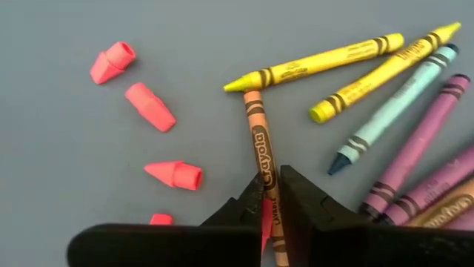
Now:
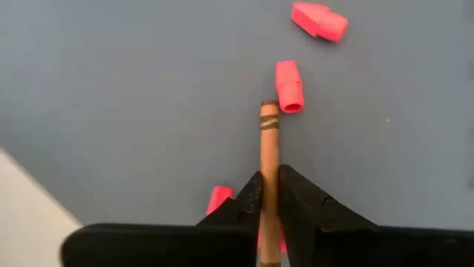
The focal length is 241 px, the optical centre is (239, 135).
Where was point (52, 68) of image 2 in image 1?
out of view
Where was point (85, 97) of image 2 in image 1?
out of view
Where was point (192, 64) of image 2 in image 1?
[58, 239]
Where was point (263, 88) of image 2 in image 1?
hidden
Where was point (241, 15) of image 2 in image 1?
[99, 174]
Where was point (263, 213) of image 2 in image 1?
on the gripper
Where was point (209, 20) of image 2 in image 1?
[69, 187]
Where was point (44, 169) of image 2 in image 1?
out of view
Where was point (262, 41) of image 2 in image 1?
[126, 196]
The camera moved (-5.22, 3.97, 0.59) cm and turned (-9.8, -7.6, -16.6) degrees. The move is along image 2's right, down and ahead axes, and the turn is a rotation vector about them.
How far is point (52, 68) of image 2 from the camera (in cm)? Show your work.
In image 1: out of view, so can't triangulate
Depth by eye ≈ 12.9 cm
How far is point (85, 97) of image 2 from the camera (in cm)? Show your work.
In image 1: out of view, so can't triangulate
Depth by eye ≈ 12.5 cm
